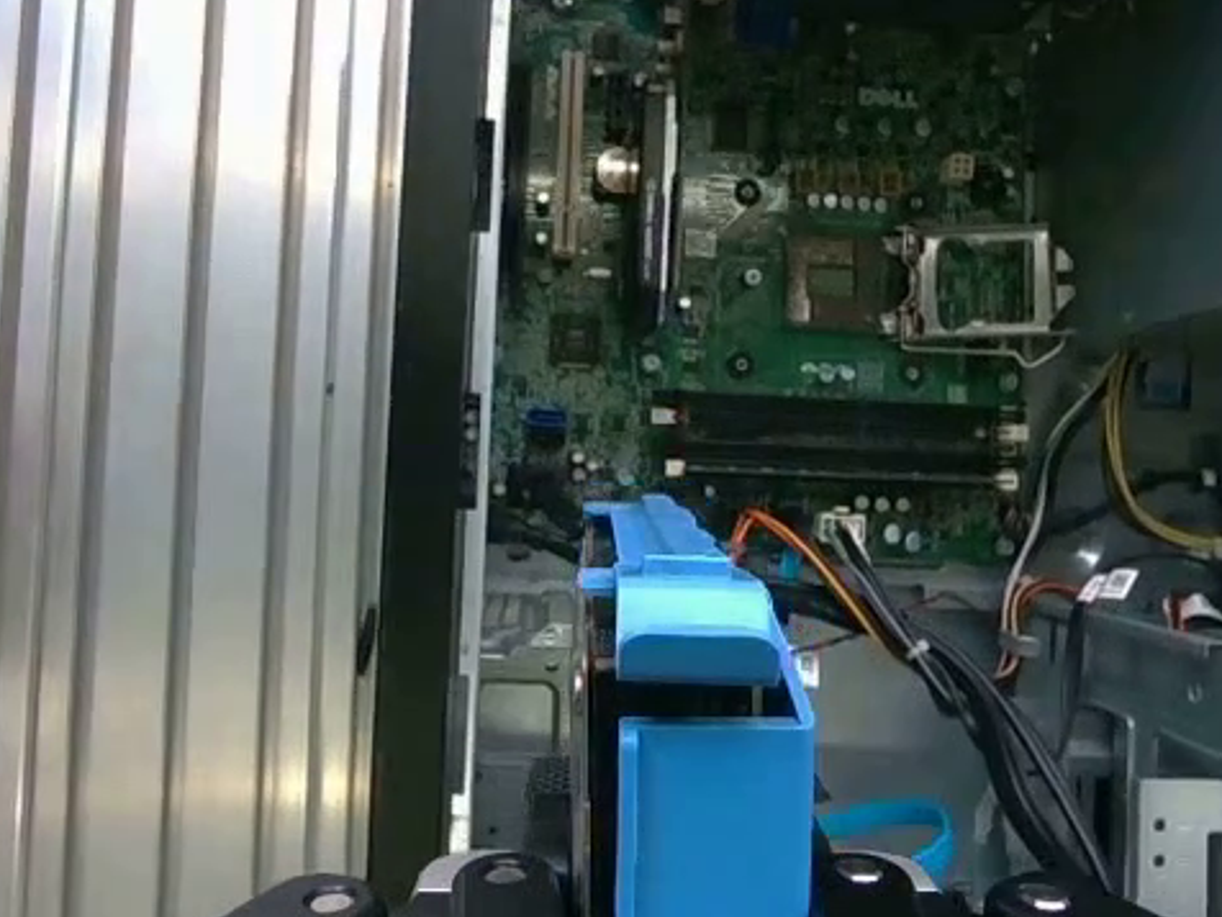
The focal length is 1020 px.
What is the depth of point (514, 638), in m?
0.44
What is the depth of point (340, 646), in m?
0.44
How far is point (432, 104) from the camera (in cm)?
27.4
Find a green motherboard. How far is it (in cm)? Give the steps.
Location: (817, 147)
Endpoints: (754, 500), (778, 51)
Apparent span = sqrt((778 - 754)**2 + (500 - 51)**2) = 450 px
Physical span ~ 19.6 cm
Depth = focal length * physical span / apparent span = 1020 * 19.6 / 450 = 44.4 cm
